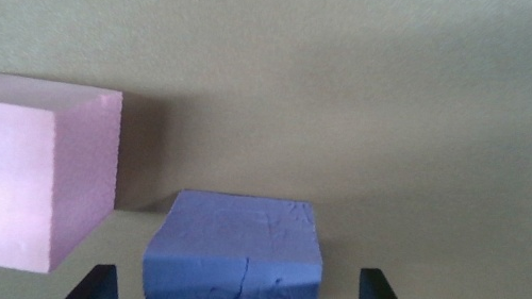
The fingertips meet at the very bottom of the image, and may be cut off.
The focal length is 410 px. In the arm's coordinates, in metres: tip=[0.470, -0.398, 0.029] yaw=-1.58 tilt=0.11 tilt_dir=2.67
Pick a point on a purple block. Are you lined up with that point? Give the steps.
Purple block: at (232, 262)
Spot straight below the gripper: (239, 289)
Error right in the picture: about 0.002 m
Error up in the picture: about 0.024 m
Picture right, in the arm's axes = (cos(yaw), sin(yaw)) = (cos(-1.58), sin(-1.58)) = (-0.009, -1.000)
Picture up, in the arm's axes = (-sin(yaw), cos(yaw)) = (1.000, -0.009)
Move = error right * picture right + error up * picture up = 0.002 * (-0.009, -1.000) + 0.024 * (1.000, -0.009) = (0.024, -0.002) m
Target = tip + move = (0.470, -0.398) + (0.024, -0.002) = (0.494, -0.400) m
Distance to move = sqrt(0.024^2 + (-0.002)^2) = 0.024 m
Lined up (within 0.02 m)? 0.024 >= 0.02, so no
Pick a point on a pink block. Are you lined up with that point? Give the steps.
Pink block: at (19, 150)
Spot straight below the gripper: (239, 289)
Error right in the picture: about -0.069 m
Error up in the picture: about 0.061 m
Picture right, in the arm's axes = (cos(yaw), sin(yaw)) = (cos(-1.58), sin(-1.58)) = (-0.009, -1.000)
Picture up, in the arm's axes = (-sin(yaw), cos(yaw)) = (1.000, -0.009)
Move = error right * picture right + error up * picture up = -0.069 * (-0.009, -1.000) + 0.061 * (1.000, -0.009) = (0.062, 0.068) m
Target = tip + move = (0.470, -0.398) + (0.062, 0.068) = (0.532, -0.330) m
Distance to move = sqrt(0.062^2 + 0.068^2) = 0.092 m
Lined up (within 0.02 m)? 0.092 >= 0.02, so no
